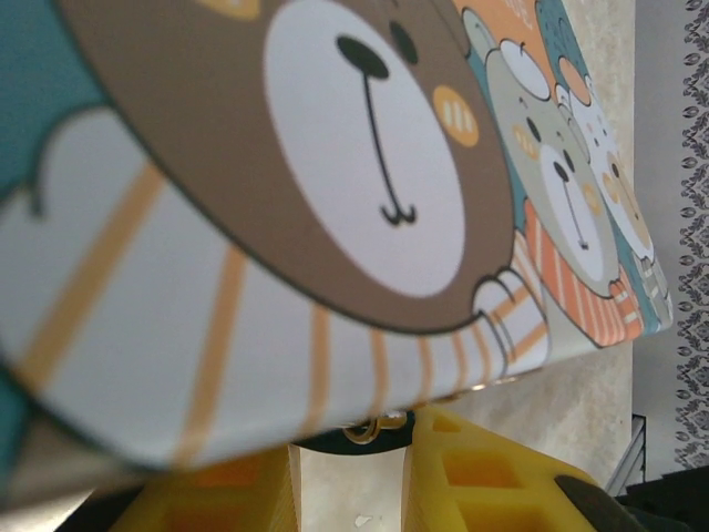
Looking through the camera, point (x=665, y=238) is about 54 cm away.
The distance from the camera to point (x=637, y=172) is 55 cm.
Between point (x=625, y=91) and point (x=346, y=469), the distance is 50 cm.
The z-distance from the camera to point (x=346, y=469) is 19 cm.
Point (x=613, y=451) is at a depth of 49 cm.
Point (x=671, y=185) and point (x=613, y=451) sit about 33 cm from each other.
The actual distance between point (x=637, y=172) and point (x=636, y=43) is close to 16 cm.
